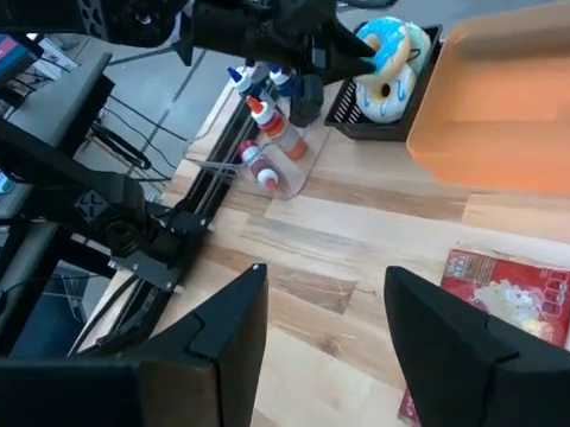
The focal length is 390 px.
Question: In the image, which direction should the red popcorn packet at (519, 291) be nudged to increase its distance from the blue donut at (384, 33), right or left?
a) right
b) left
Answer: a

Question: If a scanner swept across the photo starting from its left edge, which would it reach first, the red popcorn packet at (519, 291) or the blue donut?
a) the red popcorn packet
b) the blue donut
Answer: b

